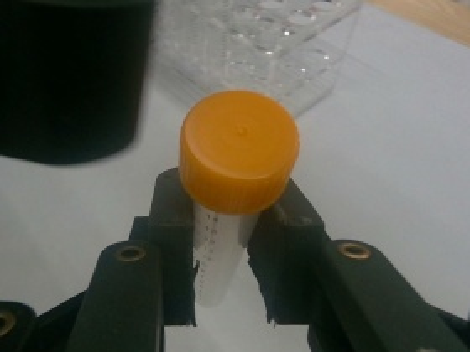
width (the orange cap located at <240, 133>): 1 inch.
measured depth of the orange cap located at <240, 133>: 3 inches.
